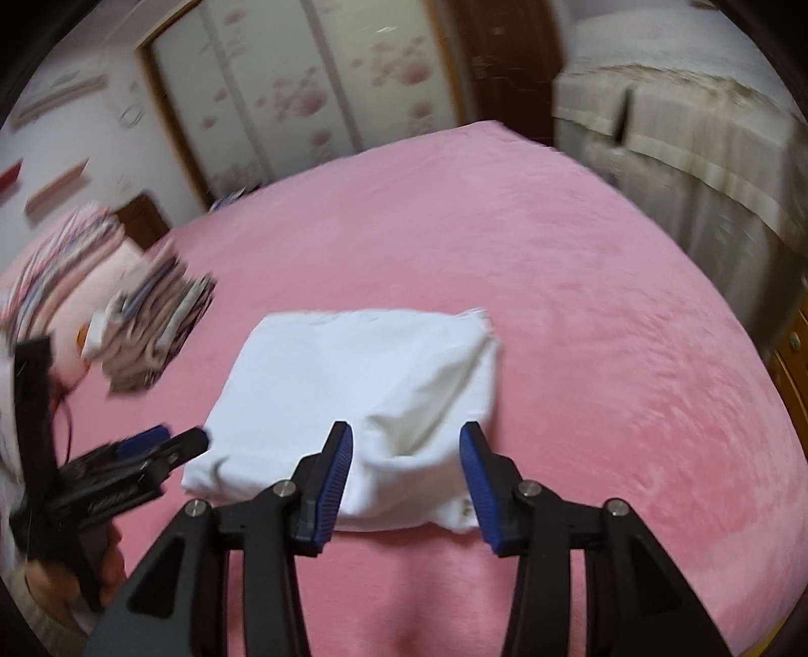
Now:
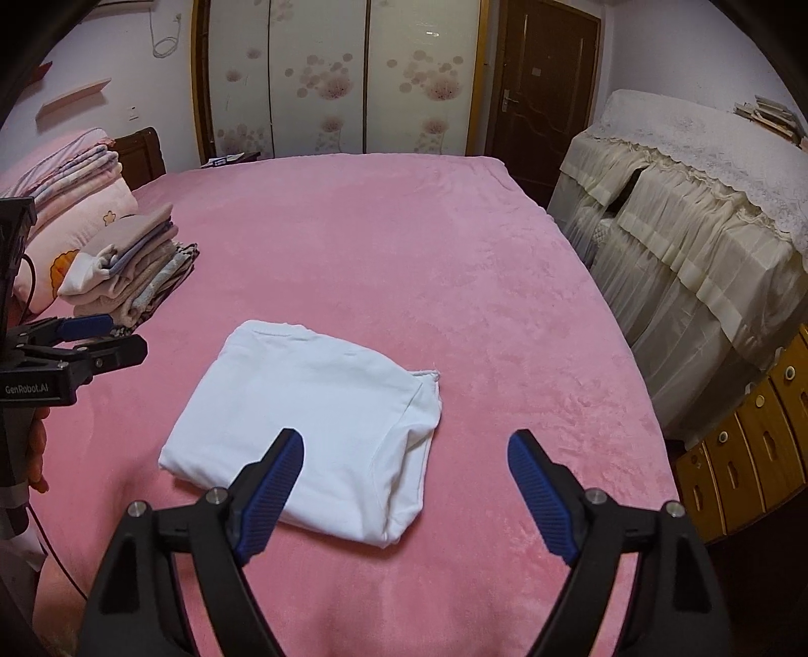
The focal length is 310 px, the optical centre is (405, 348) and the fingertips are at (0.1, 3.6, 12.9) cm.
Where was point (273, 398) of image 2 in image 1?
[307, 389]
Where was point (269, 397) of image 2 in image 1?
[303, 388]
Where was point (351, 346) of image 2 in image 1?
[386, 315]
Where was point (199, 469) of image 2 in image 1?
[226, 481]
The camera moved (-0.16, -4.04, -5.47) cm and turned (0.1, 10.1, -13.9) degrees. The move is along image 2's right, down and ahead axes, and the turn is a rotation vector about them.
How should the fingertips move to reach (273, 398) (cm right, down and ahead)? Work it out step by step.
Match in image 1: (307, 389)
Lens distortion: too large to triangulate
Depth ≈ 30.1 cm
Right of the camera ≈ -13.8 cm
Down from the camera ≈ 5.2 cm
From the fingertips = (right, down, depth) − fingertips = (-13.8, 5.2, 30.1) − (0.1, 3.6, 12.9) = (-13.9, 1.6, 17.2) cm
Between the fingers? no
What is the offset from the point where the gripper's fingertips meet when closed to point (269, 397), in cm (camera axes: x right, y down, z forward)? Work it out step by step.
Match in image 1: (303, 388)
Lens distortion: too large to triangulate
Depth ≈ 30.1 cm
Right of the camera ≈ -14.3 cm
Down from the camera ≈ 5.1 cm
From the fingertips = (right, down, depth) − fingertips = (-14.3, 5.1, 30.1) − (0.1, 3.6, 12.9) = (-14.4, 1.5, 17.2) cm
Between the fingers? no
